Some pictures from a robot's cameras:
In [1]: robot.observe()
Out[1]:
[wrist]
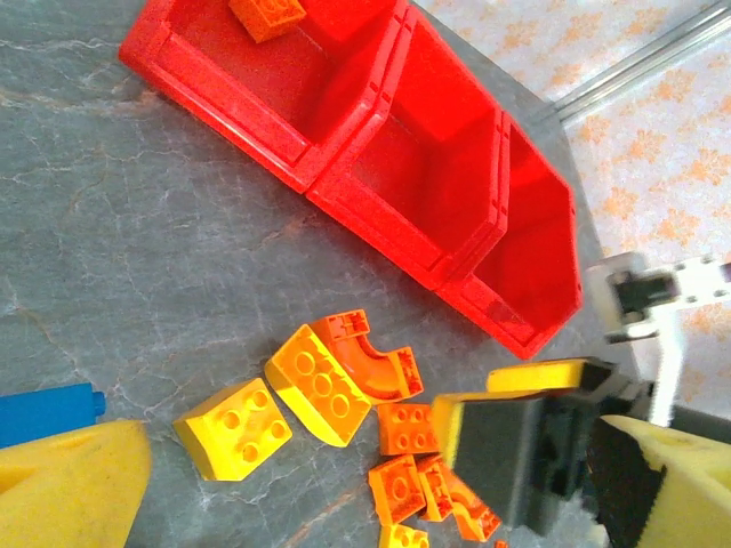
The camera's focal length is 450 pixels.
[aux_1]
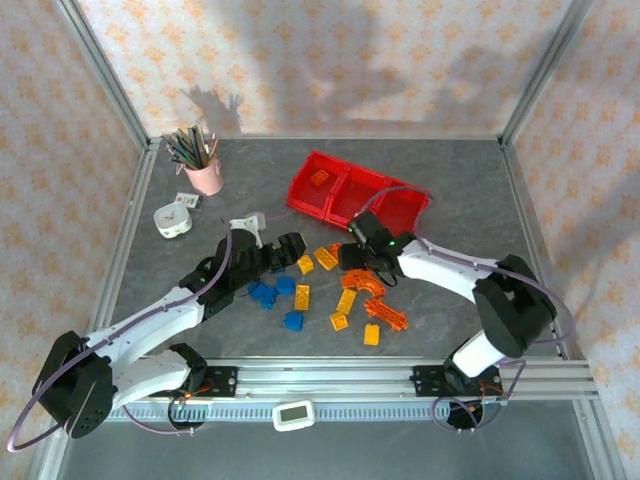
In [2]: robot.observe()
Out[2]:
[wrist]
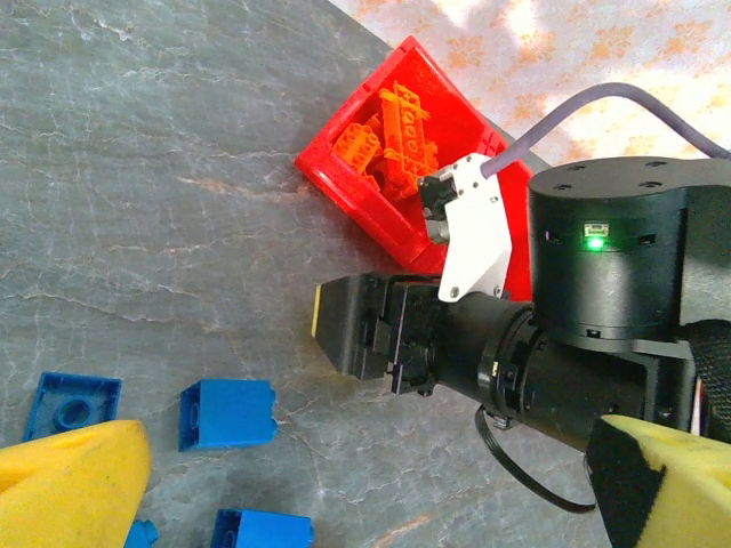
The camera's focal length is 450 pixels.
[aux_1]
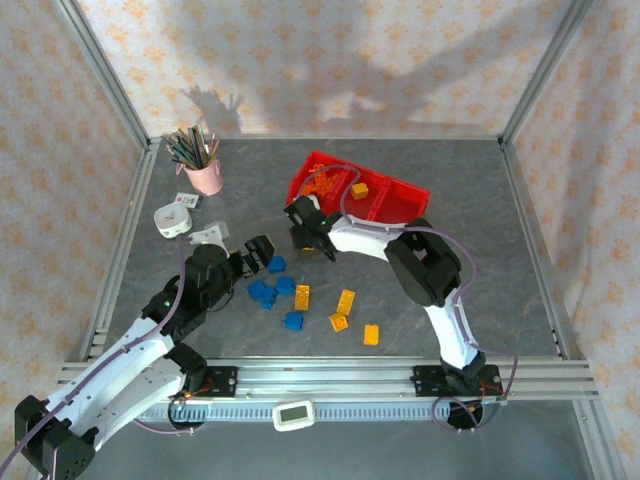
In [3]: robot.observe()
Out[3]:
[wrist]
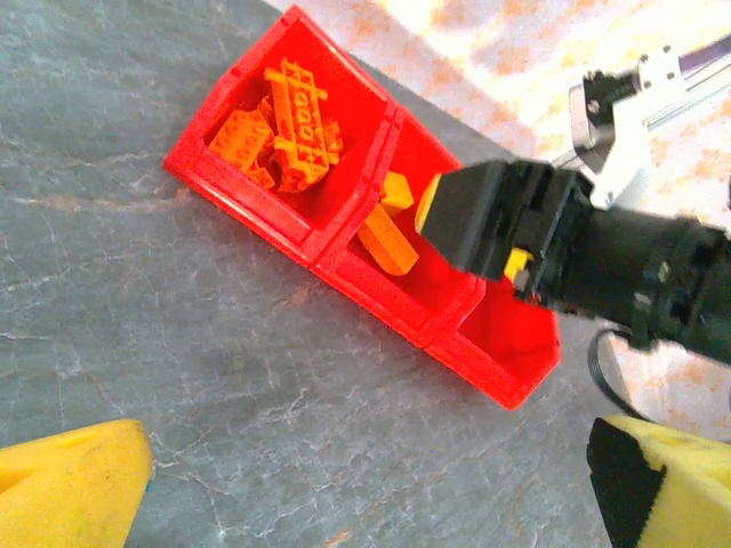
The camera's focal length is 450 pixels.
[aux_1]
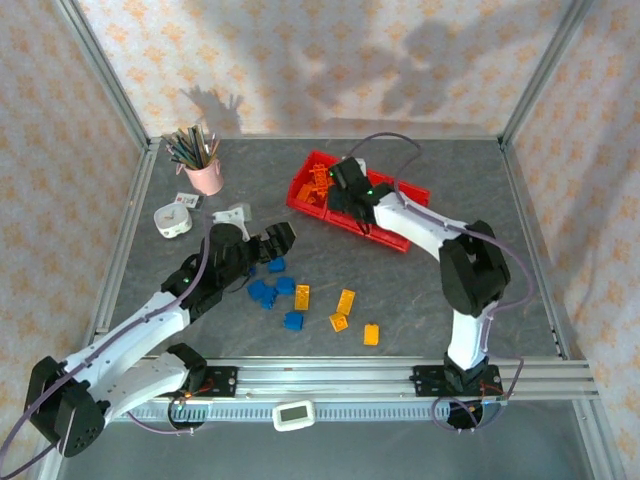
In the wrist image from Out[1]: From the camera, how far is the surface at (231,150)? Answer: The camera is separated from the surface at (231,150) by 284 millimetres.
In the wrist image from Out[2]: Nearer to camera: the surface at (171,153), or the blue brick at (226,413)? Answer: Measured from the camera, the closer of the surface at (171,153) and the blue brick at (226,413) is the blue brick at (226,413).
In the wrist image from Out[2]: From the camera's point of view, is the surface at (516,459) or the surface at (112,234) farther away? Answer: Of the surface at (112,234) and the surface at (516,459), the one farther from the camera is the surface at (516,459).
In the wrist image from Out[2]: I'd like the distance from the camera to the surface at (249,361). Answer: Judging by eye, the surface at (249,361) is 277 millimetres from the camera.
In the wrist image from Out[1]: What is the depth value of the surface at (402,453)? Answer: The scene depth at the surface at (402,453) is 287 millimetres.
